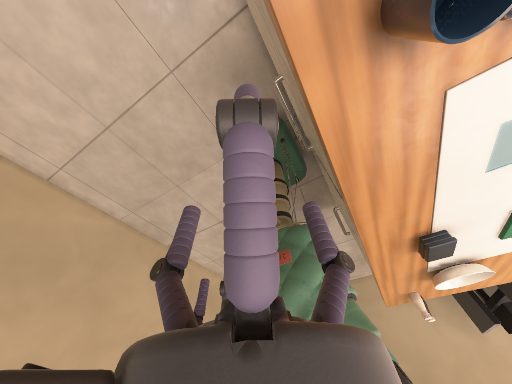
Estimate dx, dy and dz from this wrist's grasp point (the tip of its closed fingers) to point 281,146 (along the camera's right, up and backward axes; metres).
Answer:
(0.164, 0.279, -1.018)

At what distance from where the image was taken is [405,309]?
2583 mm

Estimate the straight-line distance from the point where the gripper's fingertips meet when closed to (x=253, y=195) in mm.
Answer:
91

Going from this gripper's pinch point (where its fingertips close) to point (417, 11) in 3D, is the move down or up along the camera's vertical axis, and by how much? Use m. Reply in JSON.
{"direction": "up", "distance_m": 0.181}

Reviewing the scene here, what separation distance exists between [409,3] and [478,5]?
80mm

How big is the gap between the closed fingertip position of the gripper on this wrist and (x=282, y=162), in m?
1.130

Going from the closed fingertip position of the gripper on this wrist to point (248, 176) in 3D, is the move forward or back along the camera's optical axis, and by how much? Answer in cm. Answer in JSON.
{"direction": "back", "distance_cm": 9.0}

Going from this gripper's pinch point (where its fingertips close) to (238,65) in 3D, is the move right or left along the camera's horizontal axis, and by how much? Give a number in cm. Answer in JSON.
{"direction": "left", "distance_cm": 9.4}

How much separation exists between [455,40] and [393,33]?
7.8cm

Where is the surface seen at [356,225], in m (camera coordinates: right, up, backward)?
(0.312, -0.104, -0.567)

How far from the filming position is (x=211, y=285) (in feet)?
8.270

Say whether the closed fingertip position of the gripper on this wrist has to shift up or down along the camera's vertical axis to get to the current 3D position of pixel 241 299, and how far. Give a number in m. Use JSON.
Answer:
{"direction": "down", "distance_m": 0.030}

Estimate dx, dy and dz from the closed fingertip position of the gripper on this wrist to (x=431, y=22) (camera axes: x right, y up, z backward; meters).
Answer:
(0.179, 0.162, -0.050)

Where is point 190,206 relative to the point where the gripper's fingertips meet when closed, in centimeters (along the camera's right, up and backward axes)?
(-4.8, -1.8, -1.2)

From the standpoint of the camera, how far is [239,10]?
34.48 inches

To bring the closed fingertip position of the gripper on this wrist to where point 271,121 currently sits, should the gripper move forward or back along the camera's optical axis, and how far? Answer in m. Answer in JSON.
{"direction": "back", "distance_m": 0.086}

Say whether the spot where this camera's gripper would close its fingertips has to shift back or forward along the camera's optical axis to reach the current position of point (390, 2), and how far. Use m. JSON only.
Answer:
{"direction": "forward", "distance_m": 0.089}

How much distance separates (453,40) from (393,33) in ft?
0.254

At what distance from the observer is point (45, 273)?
4.093ft

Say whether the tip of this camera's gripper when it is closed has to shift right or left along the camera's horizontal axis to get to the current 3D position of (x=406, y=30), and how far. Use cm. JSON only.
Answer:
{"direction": "right", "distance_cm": 18.3}
